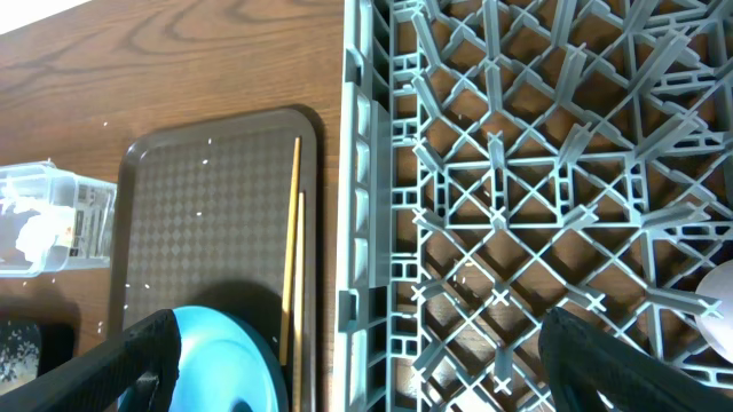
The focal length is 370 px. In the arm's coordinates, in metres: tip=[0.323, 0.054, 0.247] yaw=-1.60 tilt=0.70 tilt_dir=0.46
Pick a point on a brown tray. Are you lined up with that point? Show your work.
Brown tray: pixel (204, 172)
Where the gripper would land if lowered vertically: (469, 291)
Error right in the image ≈ -0.308 m
Error up in the image ≈ 0.135 m
Image right, in the arm's axes = (cos(yaw), sin(yaw)) = (cos(-1.60), sin(-1.60)) = (-0.029, -1.000)
Image up, in the arm's axes = (-sin(yaw), cos(yaw)) = (1.000, -0.029)
Move = error right × image right + error up × image up = -0.308 × (-0.029, -1.000) + 0.135 × (1.000, -0.029) = (0.144, 0.304) m
Target = tip + move = (0.323, 0.054) + (0.144, 0.304) = (0.467, 0.358) m
Length of the move = √(0.144² + 0.304²) = 0.336 m
Lined up (within 0.02 m)? 0.336 ≥ 0.02, so no
